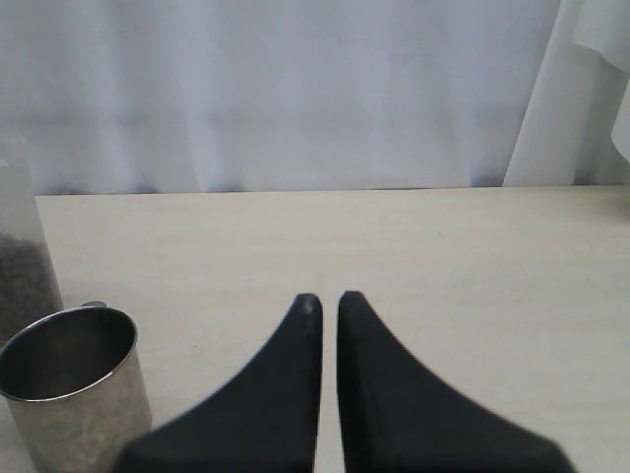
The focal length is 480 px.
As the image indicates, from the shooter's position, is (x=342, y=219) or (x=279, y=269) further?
(x=342, y=219)

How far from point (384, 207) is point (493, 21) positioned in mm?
273

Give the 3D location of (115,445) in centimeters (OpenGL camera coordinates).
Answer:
(-12.4, -14.2, -30.6)

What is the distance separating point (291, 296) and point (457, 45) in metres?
0.39

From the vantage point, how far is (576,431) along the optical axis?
345mm

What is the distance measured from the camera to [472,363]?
0.40 m

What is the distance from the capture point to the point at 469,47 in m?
0.64

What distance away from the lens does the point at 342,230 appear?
2.023 feet

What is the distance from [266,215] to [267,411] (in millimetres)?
595

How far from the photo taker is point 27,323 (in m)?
0.43

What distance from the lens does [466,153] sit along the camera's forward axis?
707mm

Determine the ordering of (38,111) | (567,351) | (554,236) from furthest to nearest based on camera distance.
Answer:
(38,111), (554,236), (567,351)

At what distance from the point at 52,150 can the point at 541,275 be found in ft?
2.17

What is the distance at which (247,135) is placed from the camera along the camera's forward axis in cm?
69.0

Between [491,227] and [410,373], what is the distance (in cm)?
58.0

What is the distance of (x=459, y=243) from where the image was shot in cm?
58.1

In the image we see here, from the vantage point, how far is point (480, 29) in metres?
0.62

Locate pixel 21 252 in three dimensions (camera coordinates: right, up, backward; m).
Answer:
(-0.241, -0.029, -0.404)

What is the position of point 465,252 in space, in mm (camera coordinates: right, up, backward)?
(175, -40, -563)

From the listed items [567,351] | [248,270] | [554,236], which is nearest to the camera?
[567,351]

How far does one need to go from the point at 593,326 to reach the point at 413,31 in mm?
402

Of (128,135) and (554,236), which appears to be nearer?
(554,236)

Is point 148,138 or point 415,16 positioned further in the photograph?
point 148,138
